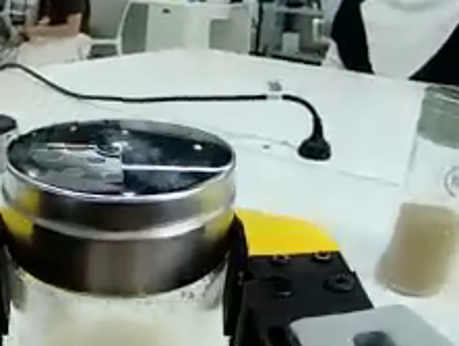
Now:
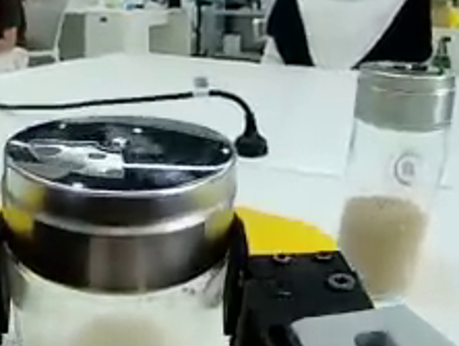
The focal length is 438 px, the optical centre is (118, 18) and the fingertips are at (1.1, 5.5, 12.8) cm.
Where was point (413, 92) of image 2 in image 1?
out of view
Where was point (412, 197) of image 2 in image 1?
[456, 208]
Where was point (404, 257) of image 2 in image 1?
[445, 261]
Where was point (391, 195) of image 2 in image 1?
[439, 204]
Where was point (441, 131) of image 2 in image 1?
out of view
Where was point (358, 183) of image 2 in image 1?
[412, 191]
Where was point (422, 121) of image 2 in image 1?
out of view
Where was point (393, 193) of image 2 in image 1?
[441, 203]
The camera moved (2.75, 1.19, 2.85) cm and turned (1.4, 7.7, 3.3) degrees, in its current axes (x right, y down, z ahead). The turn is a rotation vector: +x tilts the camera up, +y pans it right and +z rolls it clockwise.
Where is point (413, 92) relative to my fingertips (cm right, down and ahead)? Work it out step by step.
Match in image 1: out of view, so can't triangulate
Depth by eye ≈ 16.1 cm
Right of the camera ≈ 13.2 cm
Down from the camera ≈ 3.3 cm
Offset = (right, down, depth) - fingertips = (13.2, 3.3, 16.1) - (1.1, 5.5, 12.8) = (12.1, -2.2, 3.3) cm
Would closing now pinch that exact spot? no
